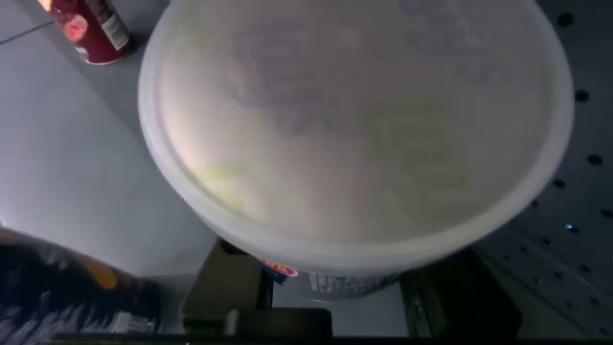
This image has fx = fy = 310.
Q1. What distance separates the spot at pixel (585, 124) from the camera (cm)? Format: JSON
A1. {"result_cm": 15.0}

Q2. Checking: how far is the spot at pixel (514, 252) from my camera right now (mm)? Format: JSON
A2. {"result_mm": 235}

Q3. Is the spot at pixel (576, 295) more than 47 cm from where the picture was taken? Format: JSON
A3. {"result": false}

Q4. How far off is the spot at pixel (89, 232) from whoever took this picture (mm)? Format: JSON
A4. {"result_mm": 277}

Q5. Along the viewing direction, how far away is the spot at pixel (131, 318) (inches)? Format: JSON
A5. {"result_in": 7.5}

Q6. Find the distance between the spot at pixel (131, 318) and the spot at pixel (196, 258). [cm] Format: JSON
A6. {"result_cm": 7.4}

